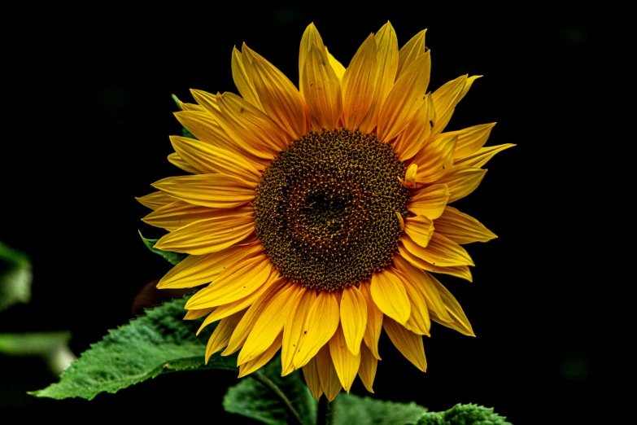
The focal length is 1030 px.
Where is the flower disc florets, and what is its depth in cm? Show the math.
Location: (331, 208)
Endpoints: (294, 280), (372, 135)
Apparent span = sqrt((372 - 294)^2 + (280 - 135)^2) = 165 px
True span ≈ 8.4 cm
Distance = focal length * true span / apparent span = 1030 * 8.4 / 165 = 52.4 cm
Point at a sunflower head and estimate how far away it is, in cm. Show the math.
Location: (324, 208)
Endpoints: (242, 374), (421, 32)
Apparent span = sqrt((421 - 242)^2 + (374 - 32)^2) = 386 px
True span ≈ 19.3 cm
Distance = focal length * true span / apparent span = 1030 * 19.3 / 386 = 51.5 cm
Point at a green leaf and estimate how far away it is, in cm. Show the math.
Location: (138, 355)
Endpoints: (29, 392), (211, 327)
Apparent span = sqrt((211 - 29)^2 + (392 - 327)^2) = 193 px
True span ≈ 10.4 cm
Distance = focal length * true span / apparent span = 1030 * 10.4 / 193 = 55.5 cm
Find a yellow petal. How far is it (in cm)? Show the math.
Location: (382, 73)
Endpoints: (370, 132), (390, 24)
Apparent span = sqrt((390 - 370)^2 + (132 - 24)^2) = 110 px
True span ≈ 5.3 cm
Distance = focal length * true span / apparent span = 1030 * 5.3 / 110 = 49.6 cm
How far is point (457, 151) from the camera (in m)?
0.487
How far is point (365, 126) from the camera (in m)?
0.516
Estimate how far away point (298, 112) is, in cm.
51.5
